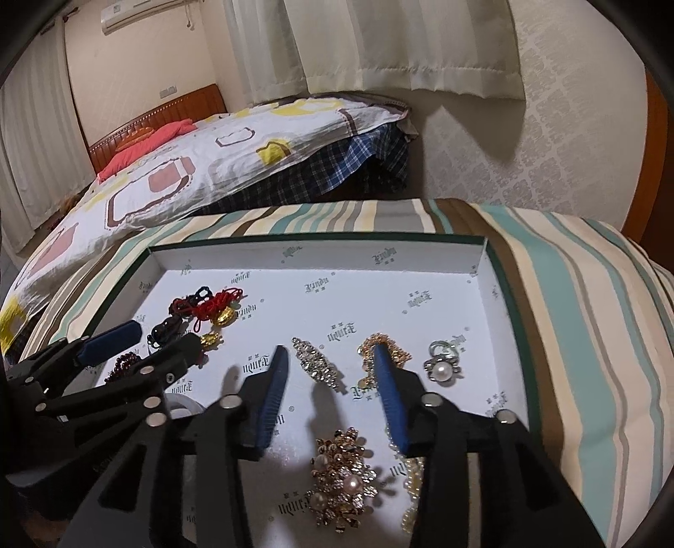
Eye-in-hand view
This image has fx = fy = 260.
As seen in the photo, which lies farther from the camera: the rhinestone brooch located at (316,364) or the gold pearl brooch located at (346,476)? rhinestone brooch
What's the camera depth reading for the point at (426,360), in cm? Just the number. 14.1
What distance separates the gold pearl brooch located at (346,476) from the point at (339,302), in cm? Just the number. 11.6
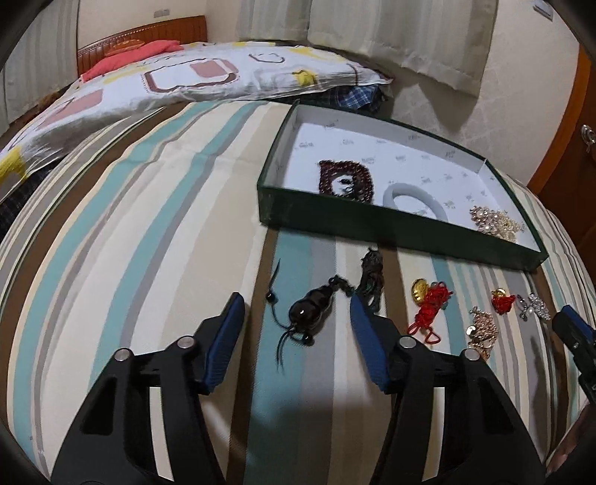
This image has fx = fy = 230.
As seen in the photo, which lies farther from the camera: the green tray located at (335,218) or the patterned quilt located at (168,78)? patterned quilt
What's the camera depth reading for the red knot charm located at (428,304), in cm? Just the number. 12.8
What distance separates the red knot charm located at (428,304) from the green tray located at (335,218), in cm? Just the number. 8.6
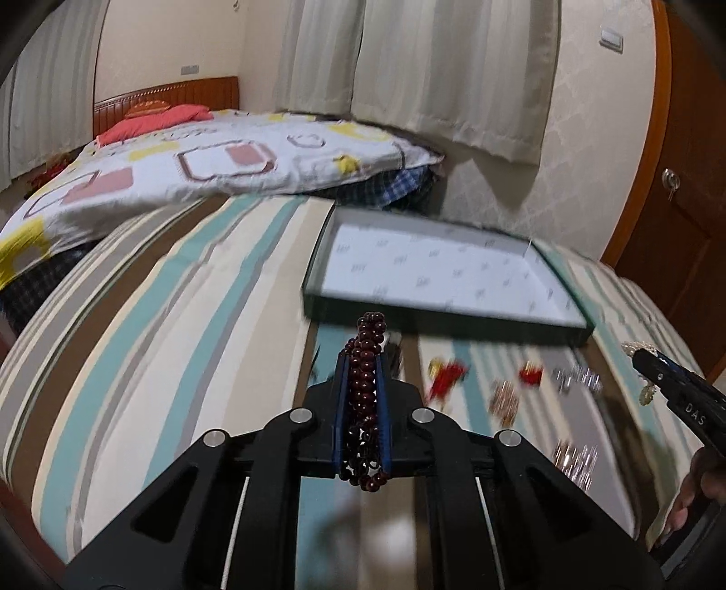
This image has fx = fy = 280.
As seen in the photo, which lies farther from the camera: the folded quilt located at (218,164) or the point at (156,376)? folded quilt located at (218,164)
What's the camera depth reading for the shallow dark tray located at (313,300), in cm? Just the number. 23.1
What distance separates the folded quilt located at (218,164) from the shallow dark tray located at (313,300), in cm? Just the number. 55.5
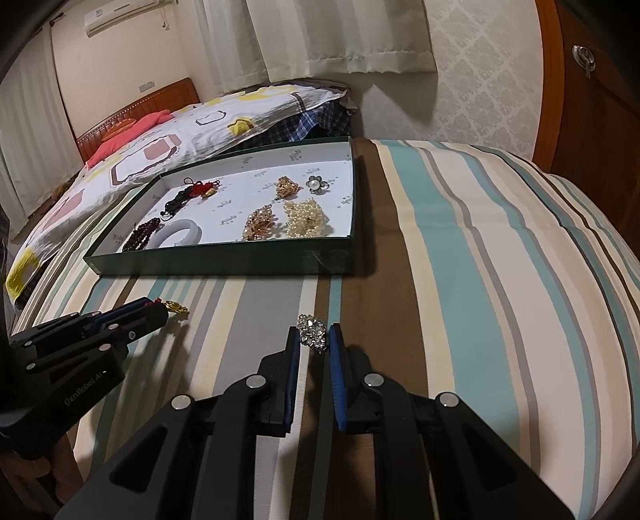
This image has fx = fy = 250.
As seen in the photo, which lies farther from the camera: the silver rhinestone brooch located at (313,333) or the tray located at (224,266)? tray
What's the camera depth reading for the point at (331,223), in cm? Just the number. 21.4
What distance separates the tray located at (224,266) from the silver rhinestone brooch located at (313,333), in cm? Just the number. 9.3
